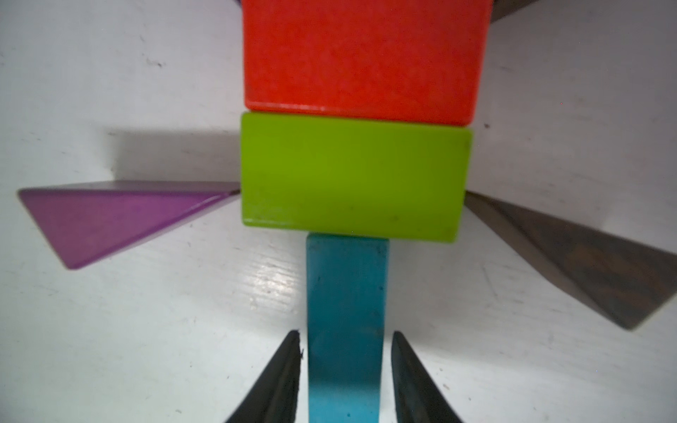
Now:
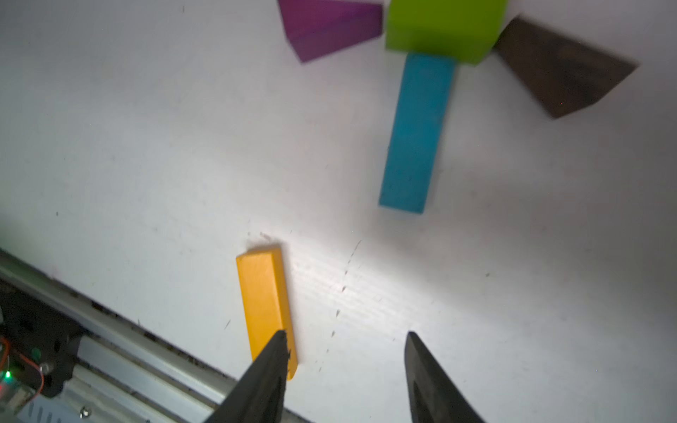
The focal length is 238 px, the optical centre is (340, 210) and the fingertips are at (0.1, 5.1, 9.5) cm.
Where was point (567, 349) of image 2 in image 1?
out of view
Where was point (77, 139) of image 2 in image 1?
out of view
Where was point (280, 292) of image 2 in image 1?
out of view
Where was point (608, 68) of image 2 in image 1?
[649, 277]
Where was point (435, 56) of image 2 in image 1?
[354, 240]
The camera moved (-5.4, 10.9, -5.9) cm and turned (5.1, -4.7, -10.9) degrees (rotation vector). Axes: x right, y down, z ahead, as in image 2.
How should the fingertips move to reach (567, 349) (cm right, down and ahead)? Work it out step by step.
Match in image 1: out of view, so can't triangulate
Estimated depth ≈ 15.9 cm
Right of the camera ≈ 15.2 cm
Down from the camera ≈ 8.7 cm
From the fingertips = (right, down, depth) − fingertips = (15.2, 8.7, 15.9) − (0.1, 5.1, 9.5) = (15.1, 3.6, 6.4) cm
If I closed now, would that point be between the fingertips? no
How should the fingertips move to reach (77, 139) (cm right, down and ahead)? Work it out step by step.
Match in image 1: out of view, so can't triangulate
Estimated depth ≈ 20.1 cm
Right of the camera ≈ -22.3 cm
Down from the camera ≈ -5.6 cm
From the fingertips = (right, down, depth) − fingertips = (-22.3, -5.6, 20.1) − (0.1, 5.1, 9.5) = (-22.4, -10.7, 10.6) cm
If I closed now, would that point be between the fingertips? no
